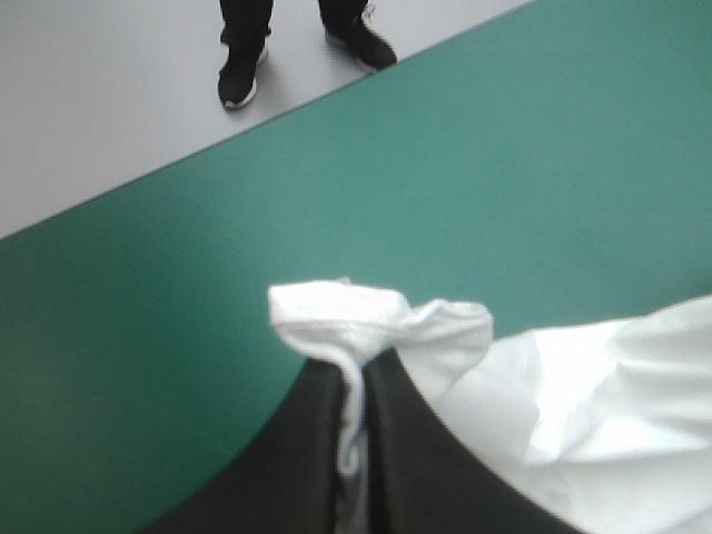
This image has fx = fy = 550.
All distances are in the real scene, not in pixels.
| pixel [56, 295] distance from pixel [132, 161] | 112.9 cm |
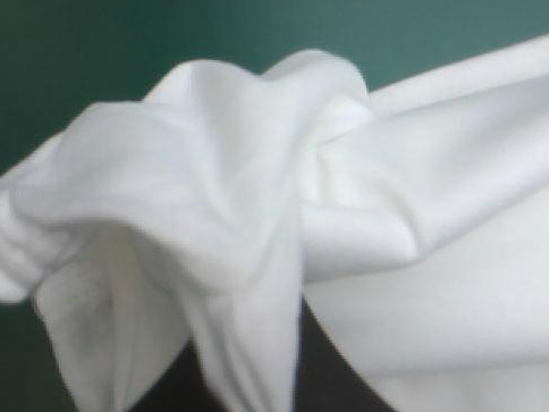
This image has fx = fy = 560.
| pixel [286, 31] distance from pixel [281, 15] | 0.5 cm |
